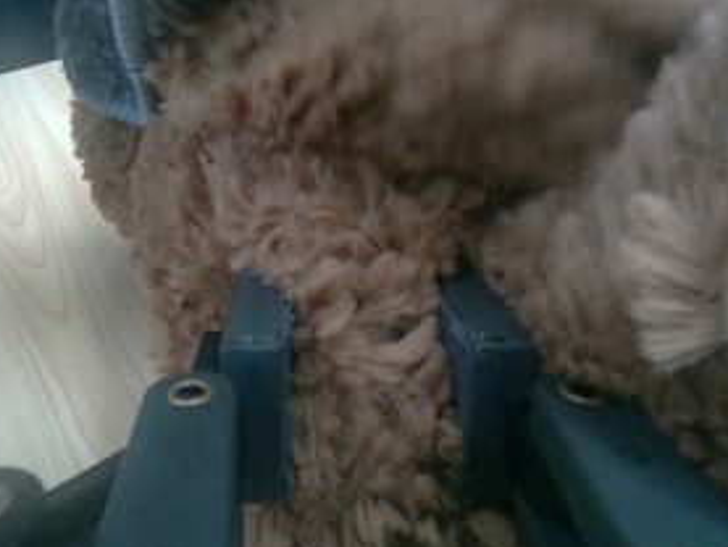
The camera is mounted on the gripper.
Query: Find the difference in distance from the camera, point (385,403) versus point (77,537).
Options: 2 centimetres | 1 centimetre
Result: 2 centimetres
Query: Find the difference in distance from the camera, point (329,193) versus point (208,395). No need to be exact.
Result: 2 centimetres.
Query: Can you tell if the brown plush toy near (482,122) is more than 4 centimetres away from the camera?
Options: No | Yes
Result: Yes
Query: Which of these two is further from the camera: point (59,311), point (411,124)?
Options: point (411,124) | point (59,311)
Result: point (59,311)
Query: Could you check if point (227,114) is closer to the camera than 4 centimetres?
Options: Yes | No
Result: No
